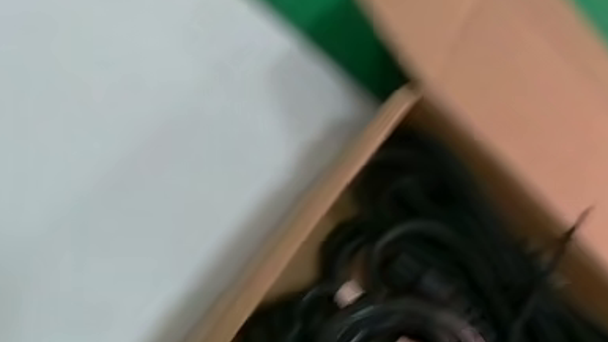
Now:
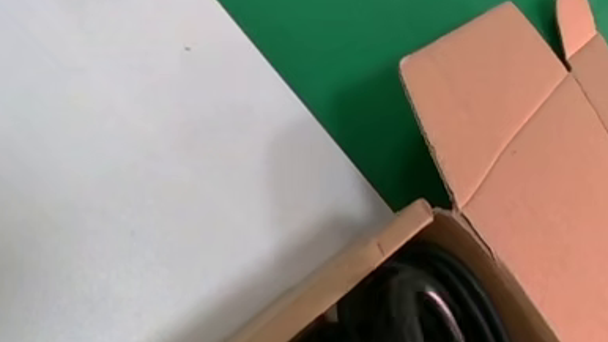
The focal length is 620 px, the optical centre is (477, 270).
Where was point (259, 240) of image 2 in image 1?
[282, 145]
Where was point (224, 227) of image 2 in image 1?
[255, 139]
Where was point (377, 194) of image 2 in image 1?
[364, 91]
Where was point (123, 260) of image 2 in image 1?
[192, 173]
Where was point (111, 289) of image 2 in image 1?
[189, 194]
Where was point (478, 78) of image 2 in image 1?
out of view
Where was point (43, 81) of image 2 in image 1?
[102, 49]
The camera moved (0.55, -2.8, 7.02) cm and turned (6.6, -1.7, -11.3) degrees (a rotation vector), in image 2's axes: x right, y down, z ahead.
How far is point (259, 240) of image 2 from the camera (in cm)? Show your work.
In image 1: (282, 145)
Lens distortion: small
Without the rotation = (282, 145) rotated by (-6.6, 1.7, 11.3) degrees = (326, 185)
Shift in x = 326 - 259 = 67 px
Pixels from centre = 326 - 477 = -151 px
Depth = (focal length · move right - pixels from centre · move ahead) / shift = (620 · 0.55 - (-151) · 7.02) / 67 = (341 - (-1060.02)) / 67 = 1401.02 / 67 = 20.9 cm
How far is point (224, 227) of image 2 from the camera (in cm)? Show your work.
In image 1: (255, 139)
Lens distortion: small
Without the rotation = (255, 139) rotated by (-6.6, 1.7, 11.3) degrees = (302, 175)
Shift in x = 302 - 224 = 78 px
Pixels from centre = 302 - 477 = -175 px
Depth = (focal length · move right - pixels from centre · move ahead) / shift = (620 · 0.55 - (-175) · 7.02) / 78 = (341 - (-1228.5)) / 78 = 1569.5 / 78 = 20.1 cm
